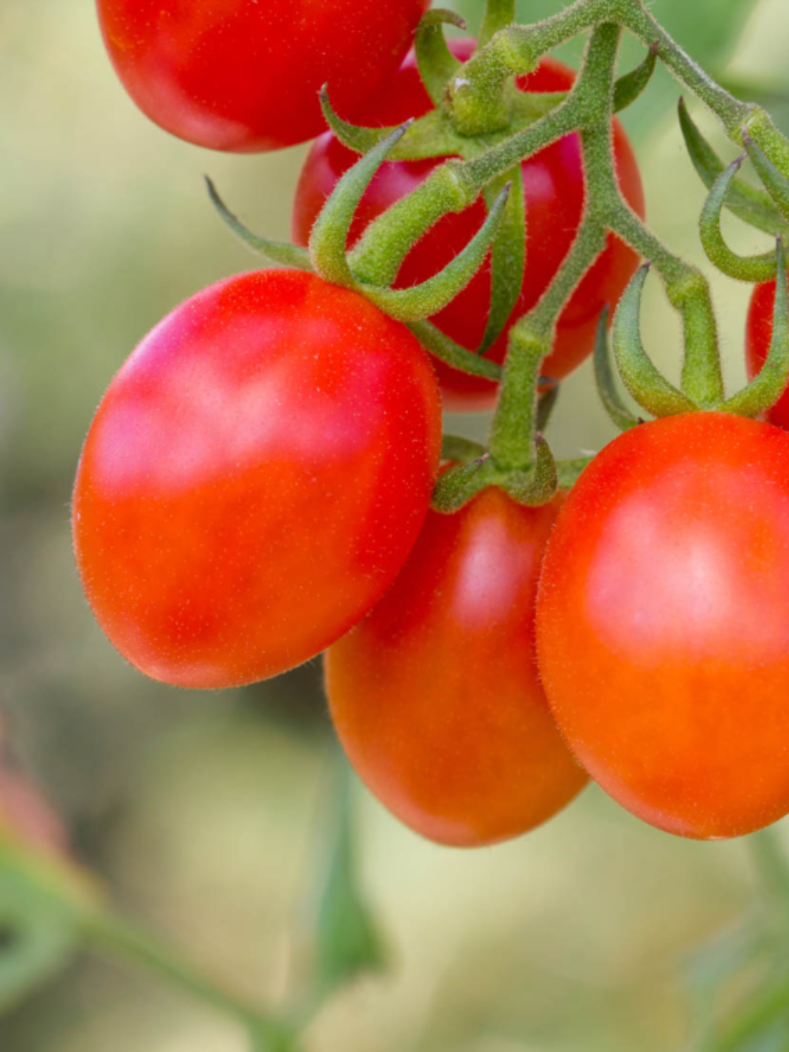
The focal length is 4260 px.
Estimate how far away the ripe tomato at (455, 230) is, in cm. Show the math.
Endpoints: (360, 108), (589, 355)
True size: about 3.0 cm
Size in the image = sqrt((589 - 360)^2 + (355 - 108)^2) = 337 px
Distance from the camera = focal length * true size / size in the image = 4260 * 3.0 / 337 = 37.9 cm
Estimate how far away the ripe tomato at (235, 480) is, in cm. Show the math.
Endpoints: (253, 270), (251, 684)
True size: about 3.4 cm
Size in the image = sqrt((253 - 251)^2 + (684 - 270)^2) = 414 px
Distance from the camera = focal length * true size / size in the image = 4260 * 3.4 / 414 = 35.0 cm
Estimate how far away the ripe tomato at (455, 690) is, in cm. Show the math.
Endpoints: (480, 492), (480, 847)
True size: about 3.1 cm
Size in the image = 847 - 492 = 355 px
Distance from the camera = focal length * true size / size in the image = 4260 * 3.1 / 355 = 37.2 cm
